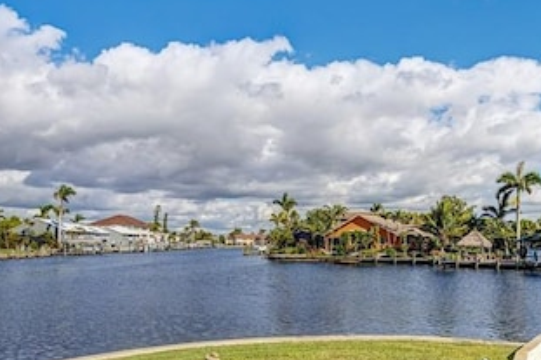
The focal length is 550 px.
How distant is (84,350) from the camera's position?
17.4 m

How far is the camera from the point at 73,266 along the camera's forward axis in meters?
64.9

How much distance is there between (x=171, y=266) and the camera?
6632cm

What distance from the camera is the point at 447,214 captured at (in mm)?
64717

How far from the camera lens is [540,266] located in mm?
48464

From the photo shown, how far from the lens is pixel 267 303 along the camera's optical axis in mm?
29173

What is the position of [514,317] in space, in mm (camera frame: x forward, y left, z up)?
(22488, -10528, -5949)

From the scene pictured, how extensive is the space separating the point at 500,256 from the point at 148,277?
36.9 m

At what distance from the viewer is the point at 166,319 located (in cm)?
2411

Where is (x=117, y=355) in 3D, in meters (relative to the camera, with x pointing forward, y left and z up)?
(12.60, 3.59, -4.16)

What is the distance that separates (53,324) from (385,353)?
16.8m

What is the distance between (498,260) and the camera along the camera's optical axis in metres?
53.2

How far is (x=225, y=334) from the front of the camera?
1996 centimetres

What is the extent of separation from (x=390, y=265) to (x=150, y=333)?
45.2m

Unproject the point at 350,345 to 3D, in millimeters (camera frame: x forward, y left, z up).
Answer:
(12228, -1867, -3861)

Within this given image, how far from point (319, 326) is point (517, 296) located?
14.8 meters
